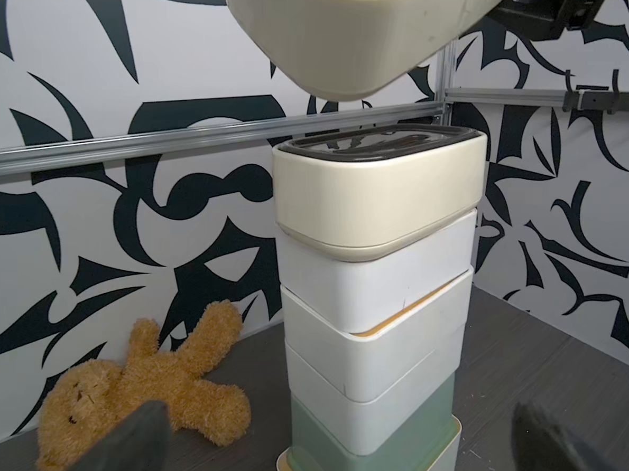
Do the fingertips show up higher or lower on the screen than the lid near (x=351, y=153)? The fingertips are lower in the camera image.
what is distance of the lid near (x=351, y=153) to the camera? Looking through the camera, the lid near (x=351, y=153) is about 24.0 centimeters away.
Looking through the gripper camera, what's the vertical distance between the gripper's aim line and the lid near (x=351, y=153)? In the gripper frame, the lid near (x=351, y=153)'s up/down displacement from the approach line is 1.9 centimeters up.
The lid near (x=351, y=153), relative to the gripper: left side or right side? To center on the lid near (x=351, y=153), the arm must translate right.
